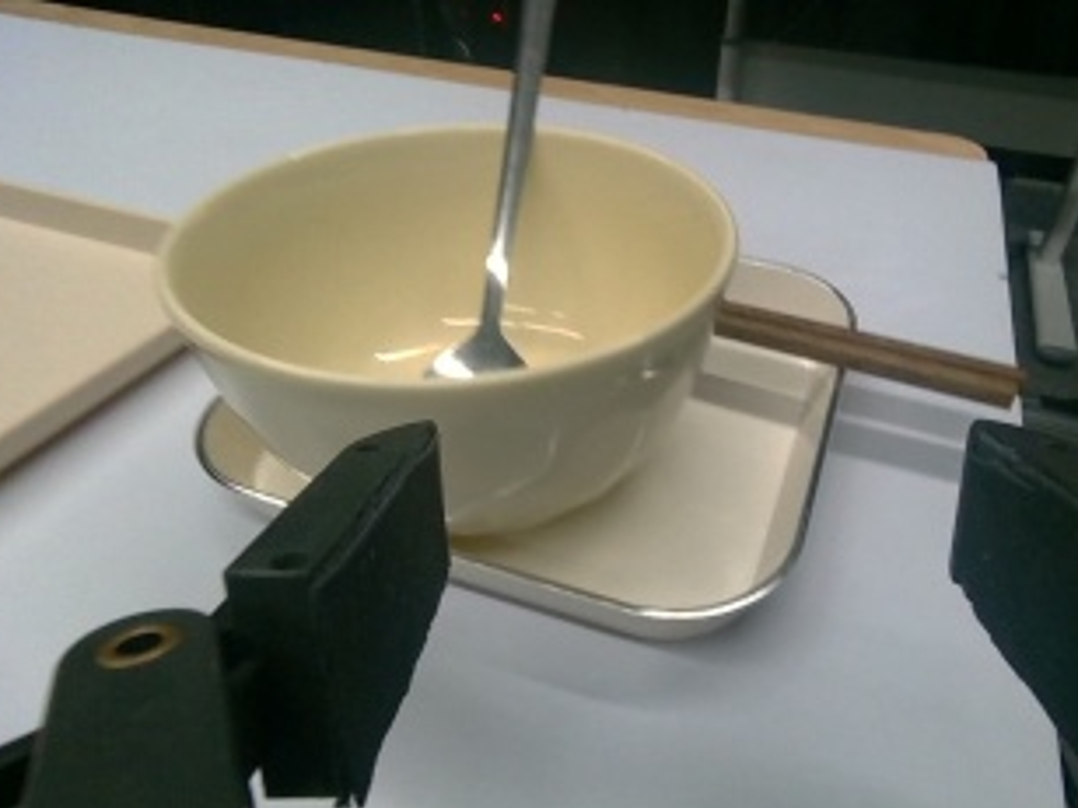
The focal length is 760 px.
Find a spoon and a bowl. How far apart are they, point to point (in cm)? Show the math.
Spoon: at (481, 355), depth ≈ 19.2 cm
Bowl: at (320, 264), depth ≈ 19.9 cm
Offset across the image ≈ 5.0 cm
Depth offset = 19.9 - 19.2 = 0.7 cm
Distance = sqrt(offset across the image^2 + depth offset^2) = sqrt(5.0^2 + 0.7^2) = 5.0 cm
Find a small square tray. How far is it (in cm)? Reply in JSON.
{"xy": [673, 554], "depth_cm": 18.2}
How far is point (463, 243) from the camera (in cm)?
22.0
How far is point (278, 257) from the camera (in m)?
0.188
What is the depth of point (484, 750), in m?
0.148
